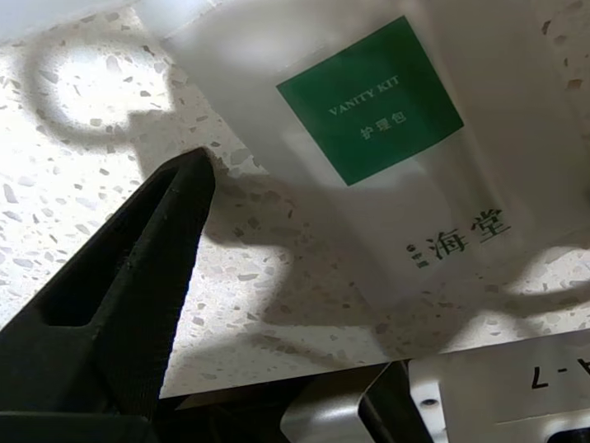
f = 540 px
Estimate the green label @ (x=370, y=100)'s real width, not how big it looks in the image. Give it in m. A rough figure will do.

0.03

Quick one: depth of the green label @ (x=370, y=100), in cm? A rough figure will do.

11

